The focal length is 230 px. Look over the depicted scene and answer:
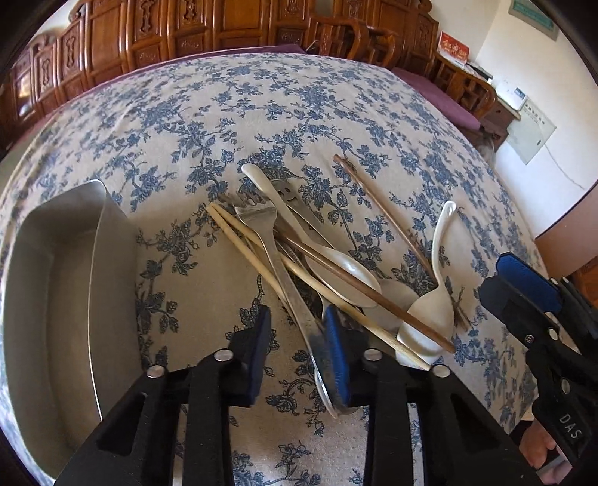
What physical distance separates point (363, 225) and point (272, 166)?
3.85 inches

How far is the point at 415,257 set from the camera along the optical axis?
0.178m

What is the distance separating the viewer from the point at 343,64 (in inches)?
16.10

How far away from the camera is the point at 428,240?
0.619 ft

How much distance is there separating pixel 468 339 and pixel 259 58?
60.1 centimetres

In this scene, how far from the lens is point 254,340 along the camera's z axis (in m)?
0.087

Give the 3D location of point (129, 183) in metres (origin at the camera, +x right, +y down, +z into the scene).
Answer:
(-0.165, -0.069, 0.172)

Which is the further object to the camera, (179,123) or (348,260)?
(179,123)

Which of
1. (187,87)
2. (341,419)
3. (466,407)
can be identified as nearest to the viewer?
(466,407)

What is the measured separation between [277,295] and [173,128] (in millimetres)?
231

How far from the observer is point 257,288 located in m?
0.148

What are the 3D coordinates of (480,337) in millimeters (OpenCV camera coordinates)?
(167, 76, 151)

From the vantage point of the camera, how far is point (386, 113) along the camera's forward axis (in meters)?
0.299

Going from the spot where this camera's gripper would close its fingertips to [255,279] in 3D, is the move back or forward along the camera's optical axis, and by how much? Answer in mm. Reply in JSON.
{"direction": "forward", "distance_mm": 20}

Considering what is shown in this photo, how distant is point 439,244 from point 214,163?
223 millimetres

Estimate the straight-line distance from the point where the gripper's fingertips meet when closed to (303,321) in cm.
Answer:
0.6

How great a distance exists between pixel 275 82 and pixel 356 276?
34.2 centimetres

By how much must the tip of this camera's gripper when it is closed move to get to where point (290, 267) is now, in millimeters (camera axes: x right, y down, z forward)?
(-5, -26, 14)

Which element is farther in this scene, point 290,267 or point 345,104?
point 345,104

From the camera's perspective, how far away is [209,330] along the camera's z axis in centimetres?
13.1

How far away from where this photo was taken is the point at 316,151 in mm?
219

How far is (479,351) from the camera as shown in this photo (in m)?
0.145

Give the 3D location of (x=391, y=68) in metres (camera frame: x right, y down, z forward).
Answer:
(0.310, -0.621, 0.536)

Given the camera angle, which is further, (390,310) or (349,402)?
(390,310)

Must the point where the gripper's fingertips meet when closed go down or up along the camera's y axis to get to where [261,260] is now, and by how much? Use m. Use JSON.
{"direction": "up", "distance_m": 0.031}

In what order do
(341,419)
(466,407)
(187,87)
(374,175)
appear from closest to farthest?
(466,407) < (341,419) < (374,175) < (187,87)

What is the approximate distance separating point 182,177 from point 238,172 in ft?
0.172
